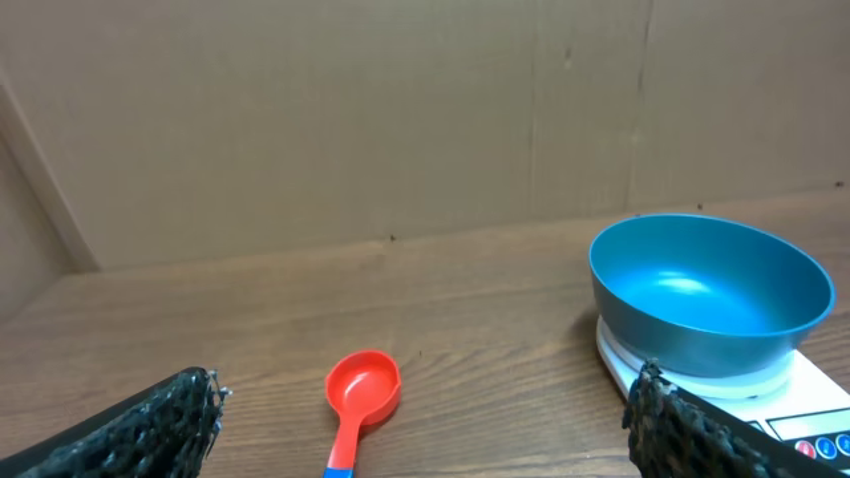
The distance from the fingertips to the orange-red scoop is 31.5 centimetres.
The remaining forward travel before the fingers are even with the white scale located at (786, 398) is 16.5 centimetres.
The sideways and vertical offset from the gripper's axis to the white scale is 27.0 centimetres to the right and 17.6 centimetres down.
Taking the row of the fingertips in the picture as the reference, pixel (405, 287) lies above it.
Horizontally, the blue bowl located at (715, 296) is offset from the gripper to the right.
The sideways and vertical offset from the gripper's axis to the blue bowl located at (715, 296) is 26.8 centimetres to the right and 15.0 centimetres down.
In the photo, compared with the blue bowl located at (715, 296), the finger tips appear lower.
